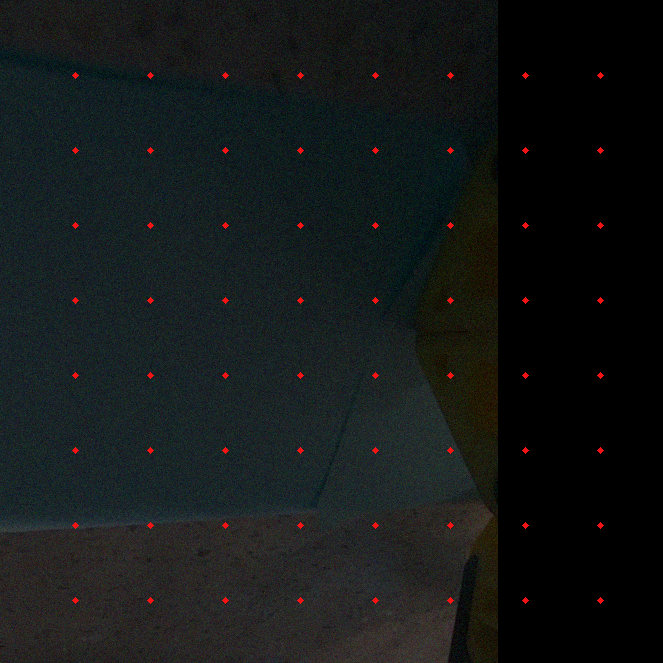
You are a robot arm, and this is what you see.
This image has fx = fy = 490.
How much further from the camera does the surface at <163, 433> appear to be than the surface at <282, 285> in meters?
Around 0.020 meters.
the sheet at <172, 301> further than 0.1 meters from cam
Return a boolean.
False
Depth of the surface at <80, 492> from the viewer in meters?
Around 0.112 meters.
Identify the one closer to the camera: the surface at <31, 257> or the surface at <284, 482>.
The surface at <31, 257>.
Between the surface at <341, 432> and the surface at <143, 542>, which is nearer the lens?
The surface at <341, 432>.
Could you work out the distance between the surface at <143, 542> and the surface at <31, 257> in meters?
Around 0.094 meters.
